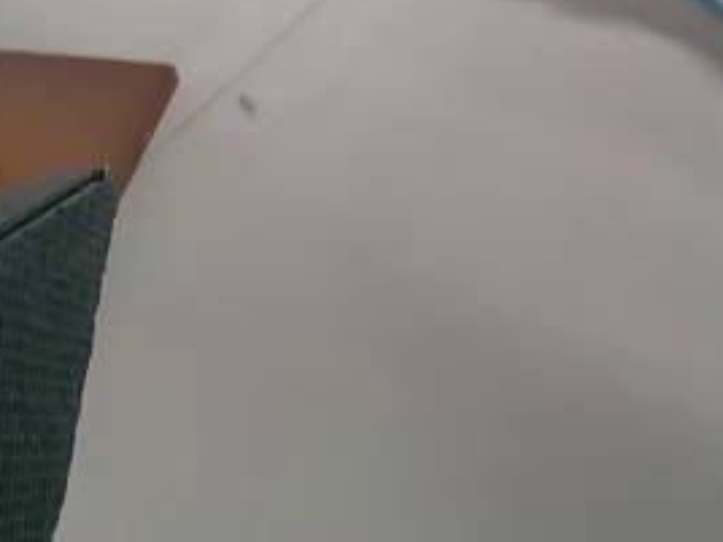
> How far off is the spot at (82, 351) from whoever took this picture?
96 millimetres.
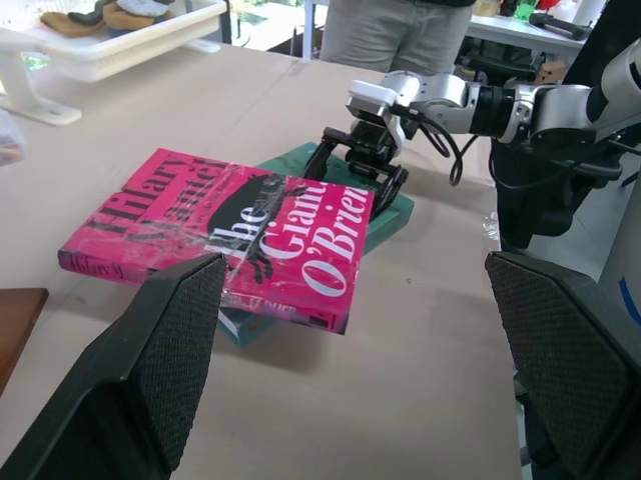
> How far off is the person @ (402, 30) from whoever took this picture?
965 millimetres.
